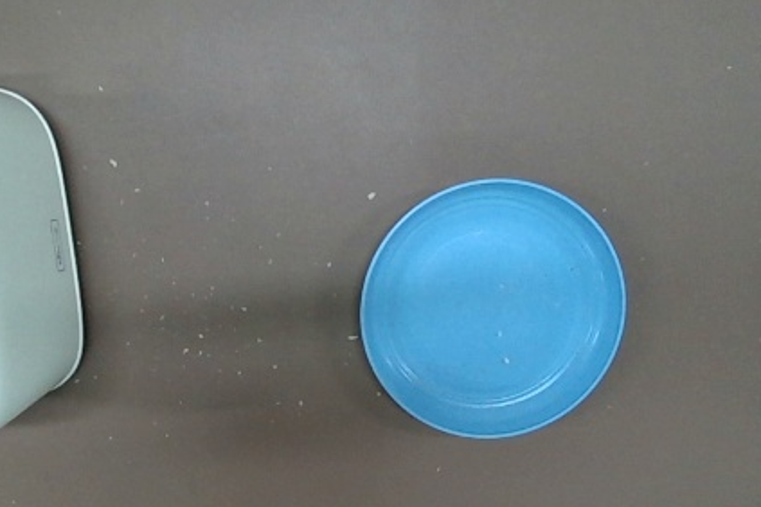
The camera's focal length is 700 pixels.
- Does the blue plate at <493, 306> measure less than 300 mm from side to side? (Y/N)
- Y
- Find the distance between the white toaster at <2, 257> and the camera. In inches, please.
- Estimated at 16.3 in.
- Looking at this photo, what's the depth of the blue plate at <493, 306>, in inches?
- I'd say 21.2 in.
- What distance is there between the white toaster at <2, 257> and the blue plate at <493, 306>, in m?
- Somewhere around 0.349 m.
